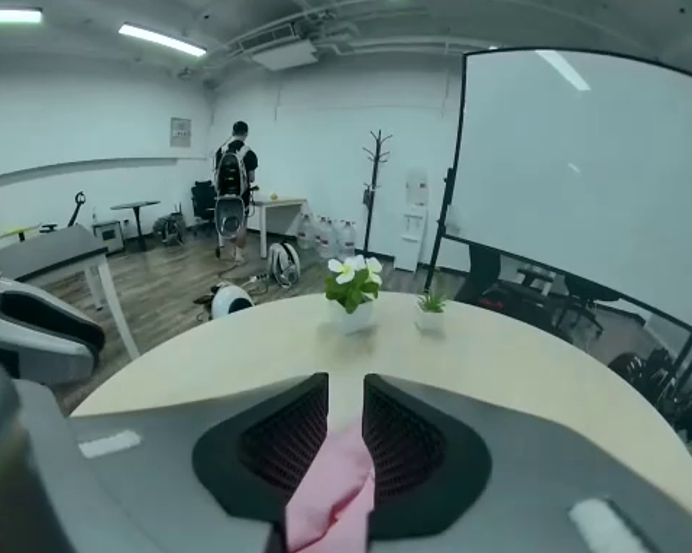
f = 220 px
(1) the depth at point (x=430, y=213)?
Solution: Roughly 8.5 ft from the viewpoint.
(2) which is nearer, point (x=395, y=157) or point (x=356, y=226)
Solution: Point (x=395, y=157) is closer to the camera.
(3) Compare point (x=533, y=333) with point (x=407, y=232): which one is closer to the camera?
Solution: Point (x=533, y=333) is nearer.
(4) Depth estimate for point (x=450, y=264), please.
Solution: About 9.1 ft from the camera.
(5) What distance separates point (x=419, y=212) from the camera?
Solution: It's about 8.4 ft away.
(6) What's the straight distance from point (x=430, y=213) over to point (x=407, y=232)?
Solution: About 1.3 ft apart.
